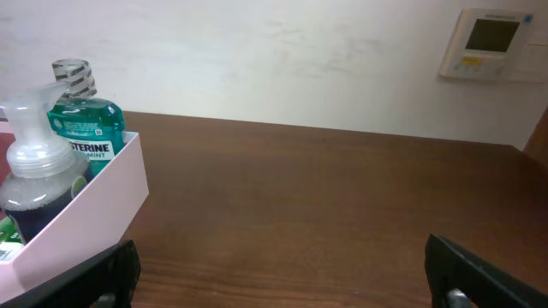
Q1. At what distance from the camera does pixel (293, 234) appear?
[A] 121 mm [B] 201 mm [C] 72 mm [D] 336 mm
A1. D

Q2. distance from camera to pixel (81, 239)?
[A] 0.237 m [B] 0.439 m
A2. A

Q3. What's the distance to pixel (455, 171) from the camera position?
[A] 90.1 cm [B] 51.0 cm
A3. B

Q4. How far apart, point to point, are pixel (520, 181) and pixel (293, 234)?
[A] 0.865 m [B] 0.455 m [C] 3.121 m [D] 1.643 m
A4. B

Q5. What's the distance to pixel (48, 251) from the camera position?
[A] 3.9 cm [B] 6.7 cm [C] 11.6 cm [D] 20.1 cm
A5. D

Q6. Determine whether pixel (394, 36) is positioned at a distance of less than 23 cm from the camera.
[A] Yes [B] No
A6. B

